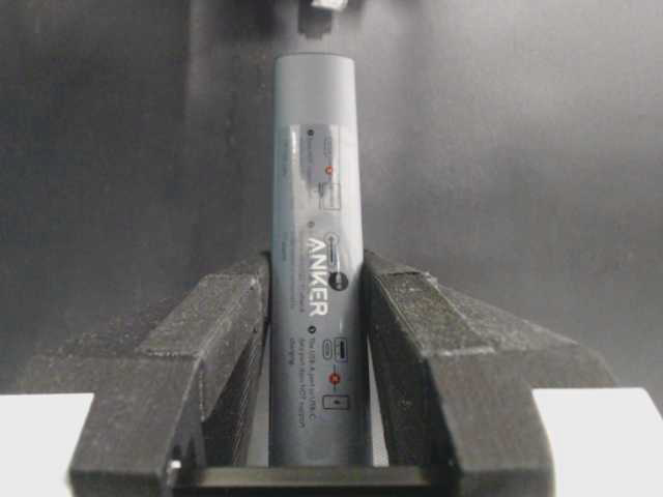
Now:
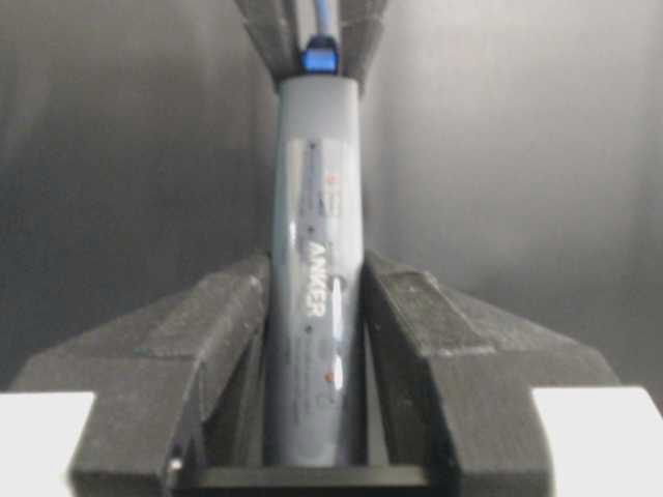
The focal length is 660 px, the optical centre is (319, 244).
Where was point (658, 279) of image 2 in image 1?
out of view
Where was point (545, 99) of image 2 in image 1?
out of view
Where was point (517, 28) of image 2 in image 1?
out of view
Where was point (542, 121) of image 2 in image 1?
out of view
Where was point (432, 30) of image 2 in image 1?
out of view
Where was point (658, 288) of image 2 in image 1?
out of view
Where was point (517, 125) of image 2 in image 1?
out of view
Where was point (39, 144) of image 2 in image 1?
out of view
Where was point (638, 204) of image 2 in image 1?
out of view
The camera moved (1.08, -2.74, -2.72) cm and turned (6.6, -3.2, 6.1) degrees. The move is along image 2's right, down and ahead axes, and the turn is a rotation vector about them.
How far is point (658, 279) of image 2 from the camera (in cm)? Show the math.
Same point in image 1: out of view, so can't triangulate
Estimated depth ≈ 26.5 cm
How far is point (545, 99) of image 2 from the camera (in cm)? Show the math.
Same point in image 1: out of view, so can't triangulate
Estimated depth ≈ 26.0 cm
